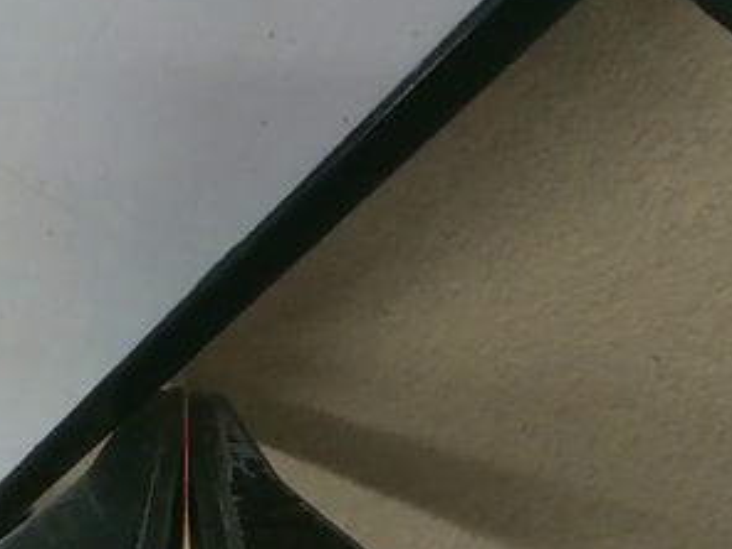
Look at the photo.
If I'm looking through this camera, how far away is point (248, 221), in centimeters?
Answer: 9.9 centimeters
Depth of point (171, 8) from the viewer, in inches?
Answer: 3.2 inches
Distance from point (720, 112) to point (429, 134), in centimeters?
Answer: 3.5 centimeters
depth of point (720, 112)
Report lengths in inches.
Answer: 4.4 inches
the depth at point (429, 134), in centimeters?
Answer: 9.2 centimeters
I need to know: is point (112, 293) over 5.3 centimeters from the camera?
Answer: Yes
